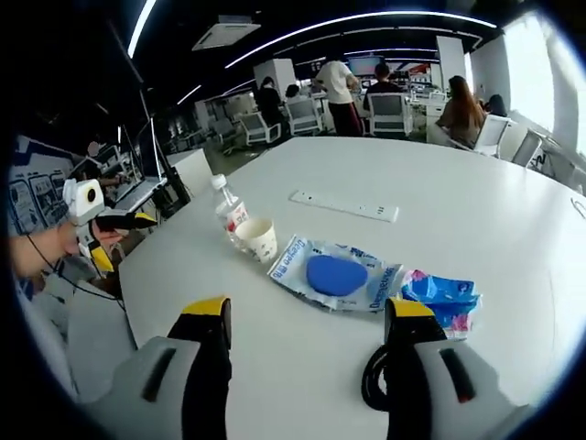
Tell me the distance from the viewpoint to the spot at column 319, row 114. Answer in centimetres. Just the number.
281.1
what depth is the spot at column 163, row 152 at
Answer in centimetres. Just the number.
66.7
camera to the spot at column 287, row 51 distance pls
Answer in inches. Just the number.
167.1
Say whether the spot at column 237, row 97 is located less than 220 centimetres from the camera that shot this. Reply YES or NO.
NO
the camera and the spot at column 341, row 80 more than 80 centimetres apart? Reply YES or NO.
YES
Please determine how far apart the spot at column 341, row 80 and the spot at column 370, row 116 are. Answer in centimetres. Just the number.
60.0
